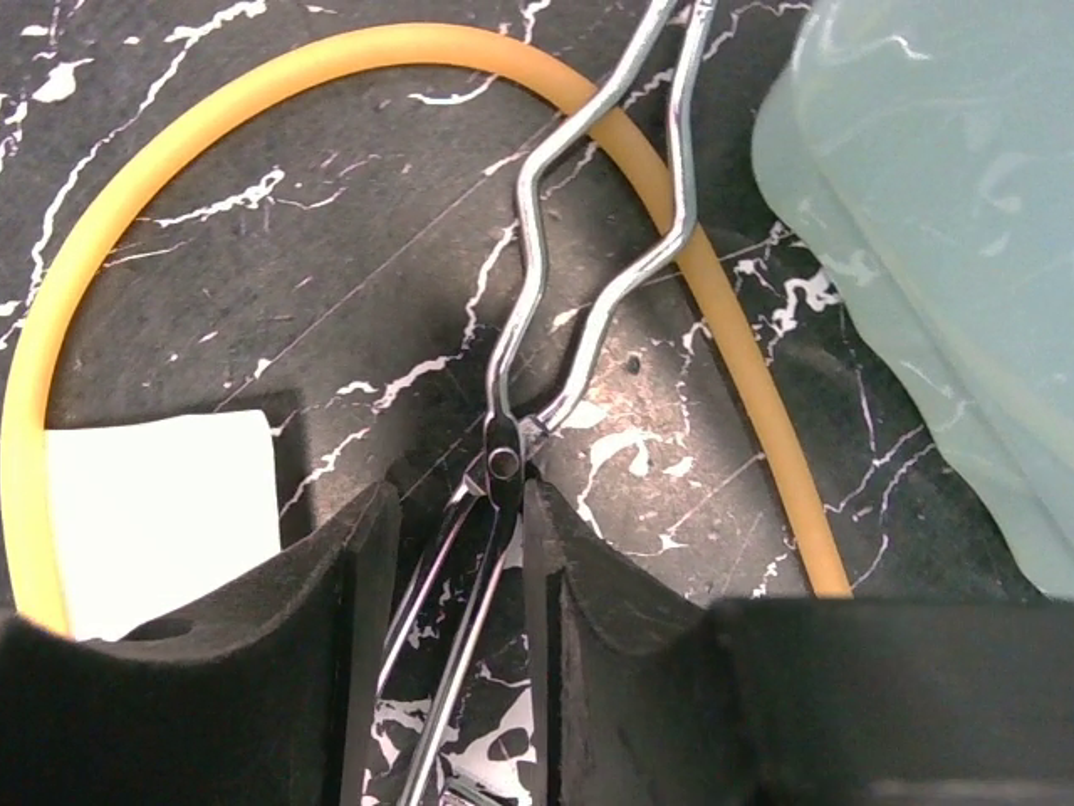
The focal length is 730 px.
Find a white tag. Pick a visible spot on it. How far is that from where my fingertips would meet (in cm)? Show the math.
Where the fingertips would meet: pixel (454, 496), depth ≈ 14.9 cm
White tag: pixel (163, 486), depth ≈ 15.0 cm
Ahead = object depth − fingertip depth = 15.0 − 14.9 = 0.1 cm
Right of the fingertips ≈ -6.0 cm
Down from the fingertips ≈ -0.2 cm
Distance = √(ahead² + right² + down²) = √(0.1² + (-6.0)² + (-0.2)²) = 6.0 cm
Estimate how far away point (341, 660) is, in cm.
10.9
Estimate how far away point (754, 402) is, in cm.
14.9
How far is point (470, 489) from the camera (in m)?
0.153
